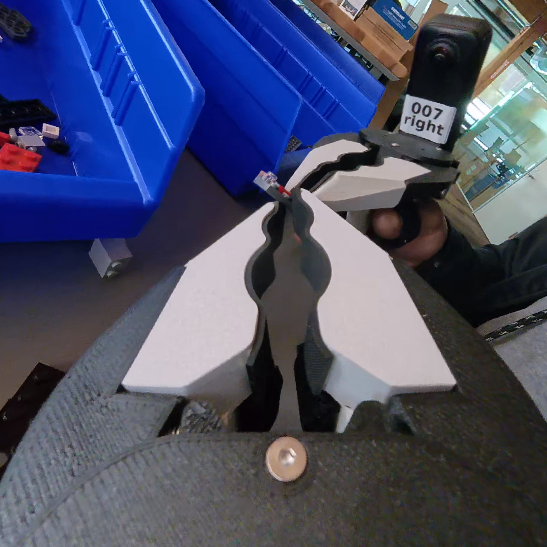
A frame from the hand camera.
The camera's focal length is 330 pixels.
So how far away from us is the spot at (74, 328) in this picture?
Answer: Estimated at 156 millimeters.
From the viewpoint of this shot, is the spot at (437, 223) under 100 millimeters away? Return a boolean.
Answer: false
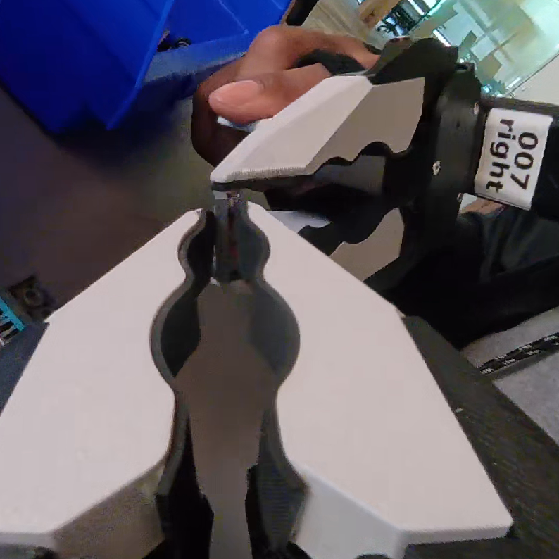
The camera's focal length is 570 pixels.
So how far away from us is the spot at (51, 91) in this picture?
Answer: Estimated at 232 millimeters.
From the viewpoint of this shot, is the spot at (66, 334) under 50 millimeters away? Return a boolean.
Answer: false
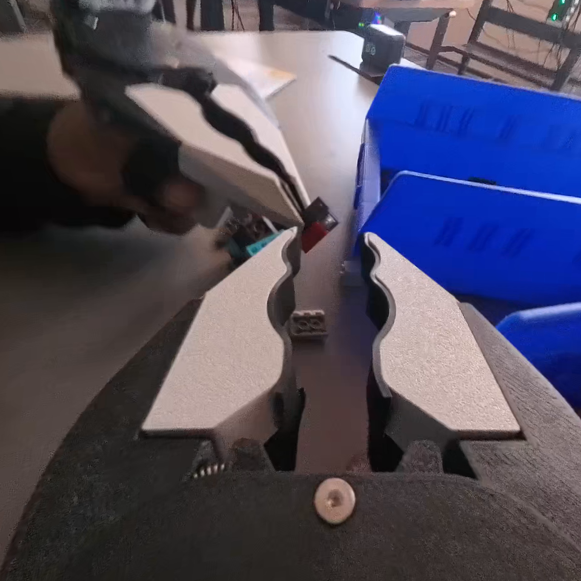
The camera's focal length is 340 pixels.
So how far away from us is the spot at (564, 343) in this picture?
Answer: Estimated at 130 millimeters.
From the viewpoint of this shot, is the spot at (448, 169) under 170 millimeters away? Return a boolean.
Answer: false
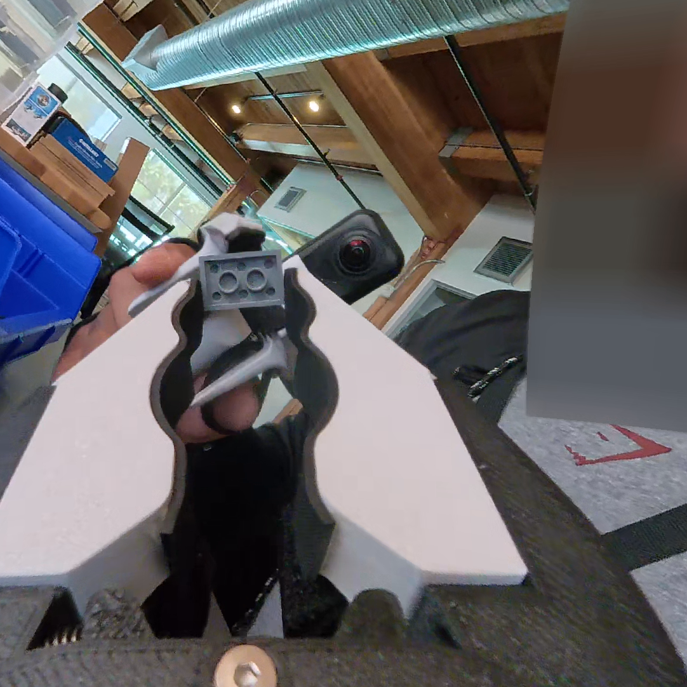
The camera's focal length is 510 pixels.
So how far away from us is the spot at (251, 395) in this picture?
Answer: Estimated at 224 millimeters.
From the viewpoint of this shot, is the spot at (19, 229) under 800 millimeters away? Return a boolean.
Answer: true
